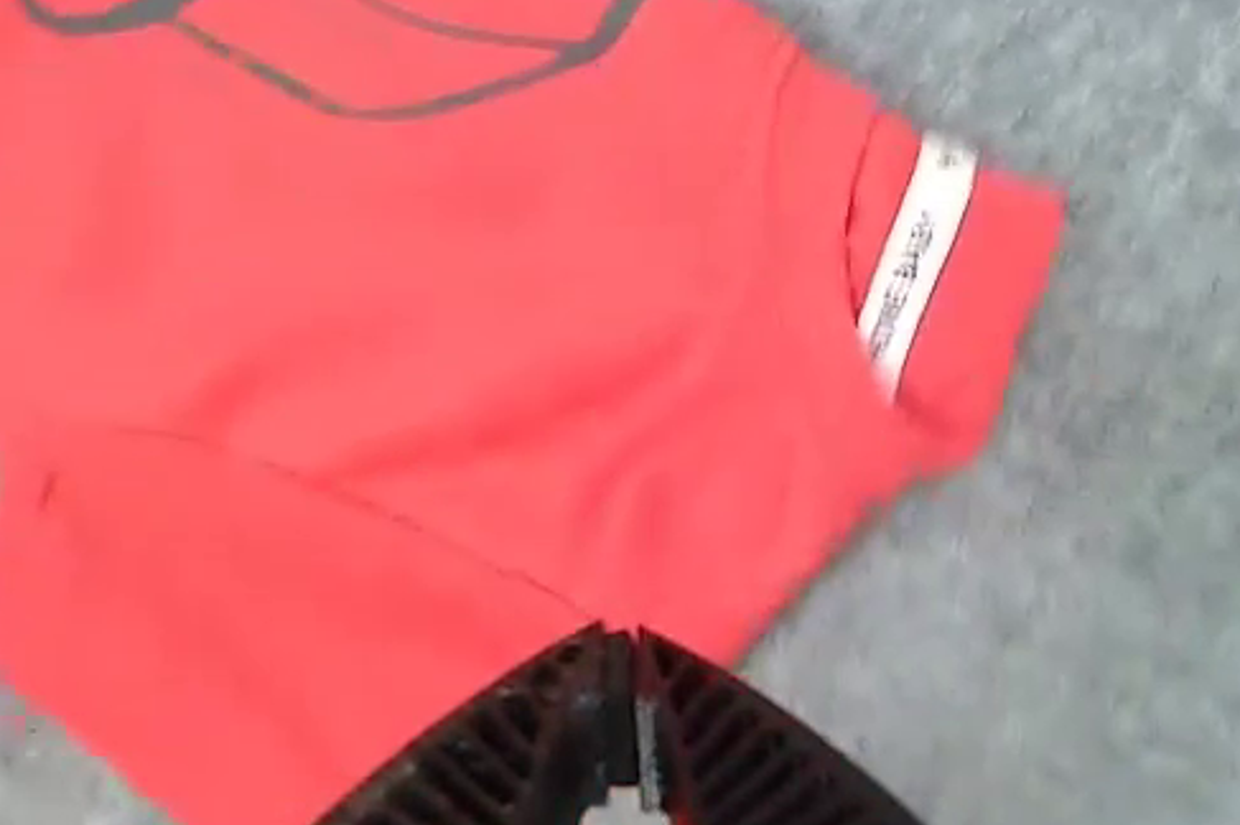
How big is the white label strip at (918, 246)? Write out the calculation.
True size ≈ 4.6 cm
Edges: (874, 368), (957, 141)
Apparent size = √((957 − 874)² + (368 − 141)²) = 242 px
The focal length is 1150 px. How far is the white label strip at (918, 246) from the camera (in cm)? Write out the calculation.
Distance from the camera = focal length × true size / apparent size = 1150 × 4.6 / 242 = 21.9 cm
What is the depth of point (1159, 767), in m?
0.274
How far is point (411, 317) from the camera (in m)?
0.224
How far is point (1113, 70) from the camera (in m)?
0.225
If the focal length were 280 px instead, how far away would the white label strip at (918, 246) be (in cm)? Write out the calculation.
Distance from the camera = focal length × true size / apparent size = 280 × 4.6 / 242 = 5.3 cm
